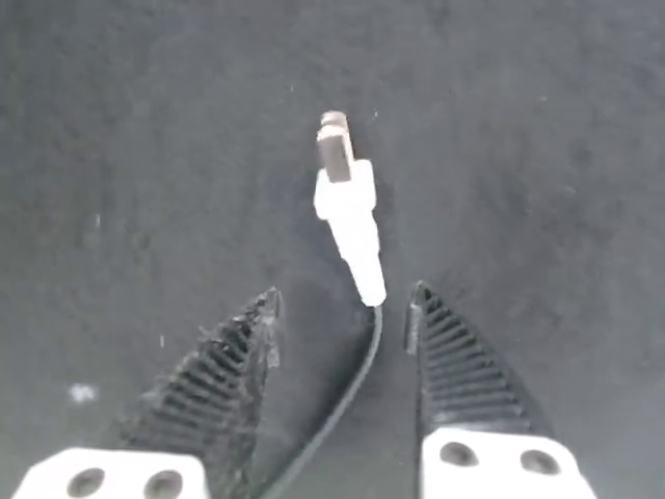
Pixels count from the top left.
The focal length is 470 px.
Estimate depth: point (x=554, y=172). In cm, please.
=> Depth: 14.3 centimetres.
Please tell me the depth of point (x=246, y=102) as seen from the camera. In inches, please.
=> It's 4.7 inches away.
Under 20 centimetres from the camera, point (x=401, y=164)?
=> Yes.
